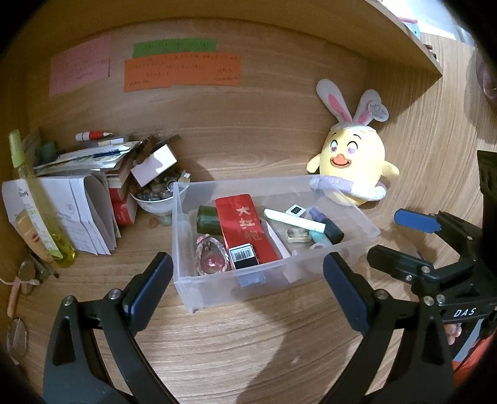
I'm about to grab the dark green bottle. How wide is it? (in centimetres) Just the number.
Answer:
3
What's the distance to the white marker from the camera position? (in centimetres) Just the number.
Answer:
30
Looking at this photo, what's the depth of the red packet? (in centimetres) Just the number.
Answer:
25
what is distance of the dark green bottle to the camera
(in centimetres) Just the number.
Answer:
26
